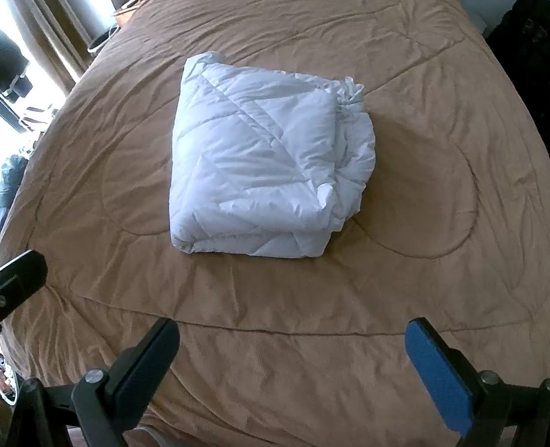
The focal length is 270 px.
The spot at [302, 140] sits 33.2 cm from the camera.
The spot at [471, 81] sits 46.2 cm from the camera.
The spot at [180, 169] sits 36.2 cm from the camera.
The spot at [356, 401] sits 30.4 cm from the camera.
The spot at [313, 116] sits 34.3 cm from the camera.
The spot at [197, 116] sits 37.2 cm from the camera.
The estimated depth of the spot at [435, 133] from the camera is 42.8 cm.
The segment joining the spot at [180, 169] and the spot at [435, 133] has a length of 45.4 cm.
